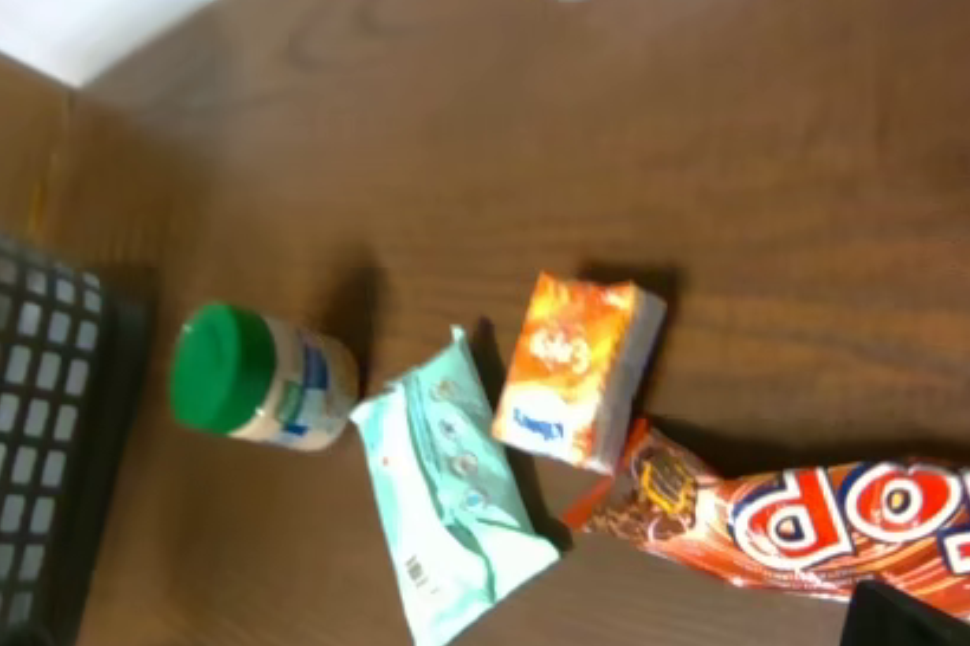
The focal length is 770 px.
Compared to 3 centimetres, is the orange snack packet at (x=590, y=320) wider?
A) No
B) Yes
B)
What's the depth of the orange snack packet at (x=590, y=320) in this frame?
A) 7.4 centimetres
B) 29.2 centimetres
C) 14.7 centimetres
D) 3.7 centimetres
B)
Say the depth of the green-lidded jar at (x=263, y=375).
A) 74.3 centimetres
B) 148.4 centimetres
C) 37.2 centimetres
C)
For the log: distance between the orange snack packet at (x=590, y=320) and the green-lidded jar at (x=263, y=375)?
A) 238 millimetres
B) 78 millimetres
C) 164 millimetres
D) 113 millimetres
C)
